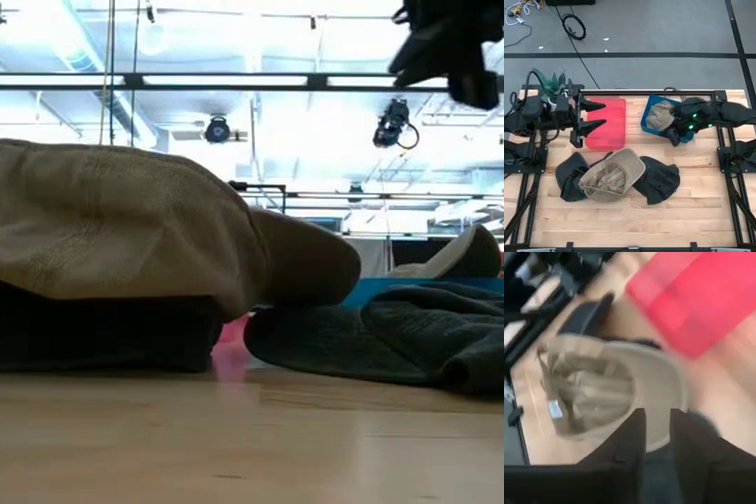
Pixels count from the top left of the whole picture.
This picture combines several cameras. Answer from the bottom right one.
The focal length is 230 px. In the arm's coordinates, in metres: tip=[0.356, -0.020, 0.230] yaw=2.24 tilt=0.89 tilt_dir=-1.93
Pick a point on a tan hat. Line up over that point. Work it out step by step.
Tan hat: at (604, 385)
Spot straight below the gripper: (744, 450)
Gap right in the image ≈ -0.188 m
Gap up in the image ≈ 0.107 m
Image right, in the arm's axes = (cos(yaw), sin(yaw)) = (cos(2.24), sin(2.24)) = (-0.620, 0.784)
Image up, in the arm's axes = (-sin(yaw), cos(yaw)) = (-0.784, -0.620)
Move = gap right × image right + gap up × image up = -0.188 × (-0.620, 0.784) + 0.107 × (-0.784, -0.620) = (0.033, -0.214) m
Goal = tip + move = (0.356, -0.020) + (0.033, -0.214) = (0.389, -0.234) m
Distance to move = √(0.033² + (-0.214)²) = 0.217 m
Lined up to begin with (within 0.02 m)? 0.217 ≥ 0.02, so no
